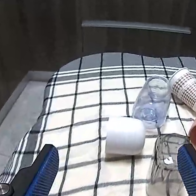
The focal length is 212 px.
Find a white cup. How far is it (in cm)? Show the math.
Location: (125, 137)
Endpoints: (124, 156), (126, 117)
Size in the image = √((126 - 124)² + (156 - 117)²) = 39 px
Actual size ≈ 6.8 cm
Distance = focal length · actual size / size in the image = 212 · 6.8 / 39 = 37.0 cm
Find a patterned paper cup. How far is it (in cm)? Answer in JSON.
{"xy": [187, 89], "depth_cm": 45.5}
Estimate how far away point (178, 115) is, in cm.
45.8
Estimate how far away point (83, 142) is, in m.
0.39
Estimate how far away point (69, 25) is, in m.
1.10
